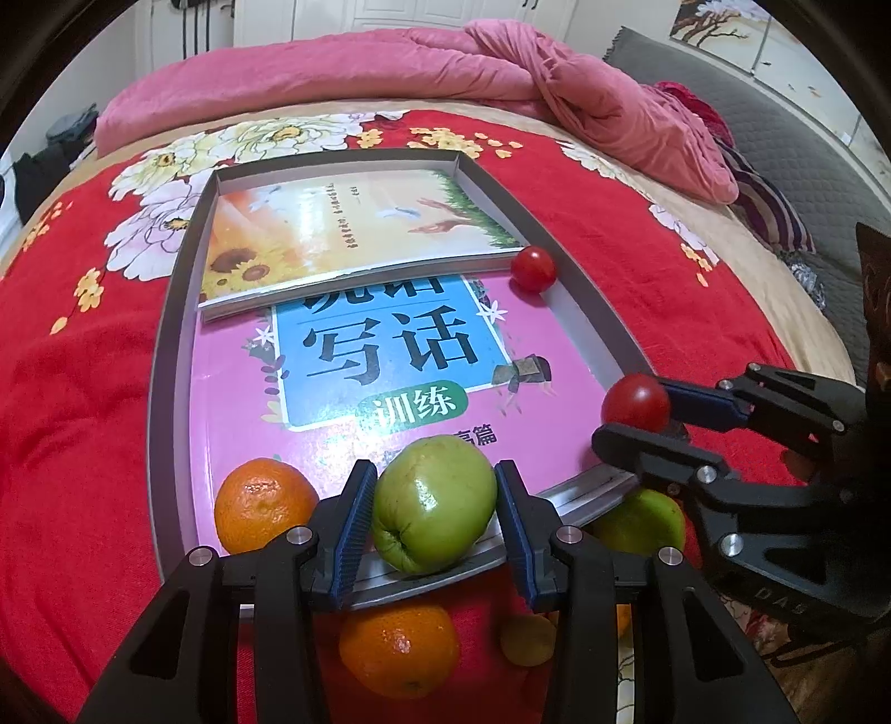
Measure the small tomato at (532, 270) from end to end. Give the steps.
Actual size ≈ 2.9 cm
Opposite edges: (517, 253), (548, 288)
Apparent size = √((548 - 517)² + (288 - 253)²) = 47 px
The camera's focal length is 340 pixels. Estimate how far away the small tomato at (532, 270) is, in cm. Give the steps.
Distance = focal length × actual size / apparent size = 340 × 2.9 / 47 = 21.0 cm
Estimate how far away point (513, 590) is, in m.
0.122
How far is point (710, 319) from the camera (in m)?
0.249
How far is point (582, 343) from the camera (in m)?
0.192
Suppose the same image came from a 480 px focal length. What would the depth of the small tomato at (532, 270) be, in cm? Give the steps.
Distance = focal length × actual size / apparent size = 480 × 2.9 / 47 = 29.6 cm
